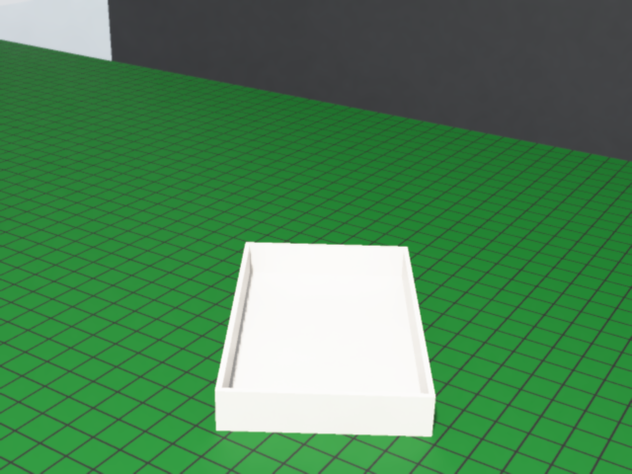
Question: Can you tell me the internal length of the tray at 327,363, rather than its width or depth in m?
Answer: 0.106

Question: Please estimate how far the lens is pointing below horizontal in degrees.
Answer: 24

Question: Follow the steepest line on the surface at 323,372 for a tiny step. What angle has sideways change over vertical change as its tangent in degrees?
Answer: 90

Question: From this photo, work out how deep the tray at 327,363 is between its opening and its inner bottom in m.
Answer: 0.013

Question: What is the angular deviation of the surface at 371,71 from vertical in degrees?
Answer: 0

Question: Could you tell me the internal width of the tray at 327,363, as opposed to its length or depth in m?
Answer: 0.063

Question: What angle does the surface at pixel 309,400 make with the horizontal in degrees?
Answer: 90

